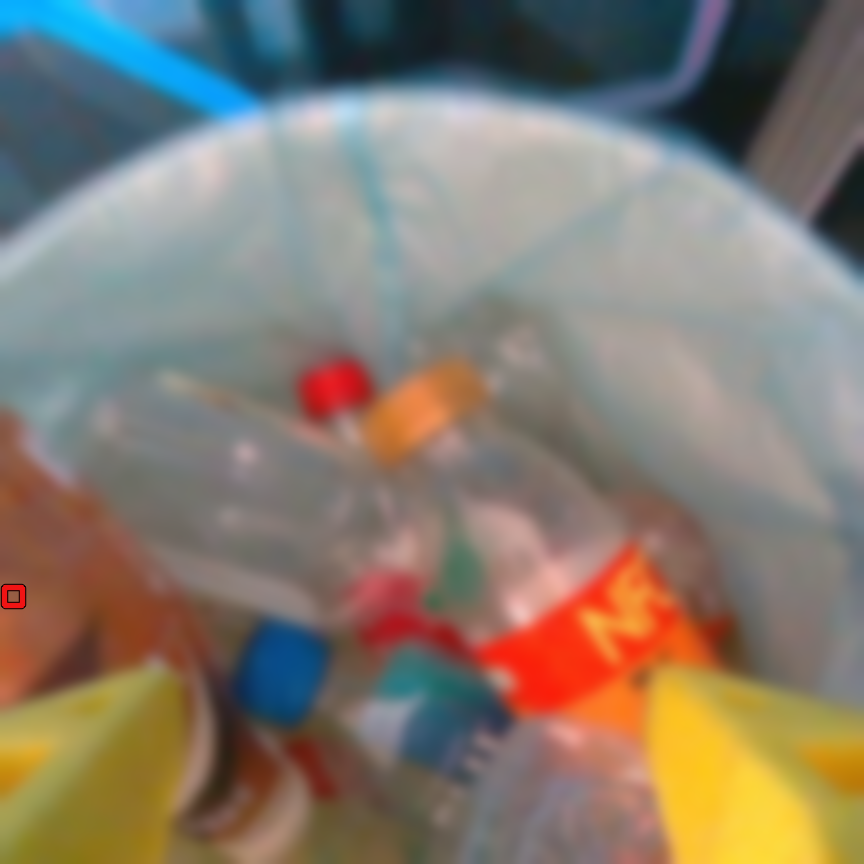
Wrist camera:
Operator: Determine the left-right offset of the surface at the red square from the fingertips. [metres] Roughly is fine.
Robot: Left by 0.08 metres
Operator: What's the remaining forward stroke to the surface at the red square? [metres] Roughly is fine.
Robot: 0.04 metres
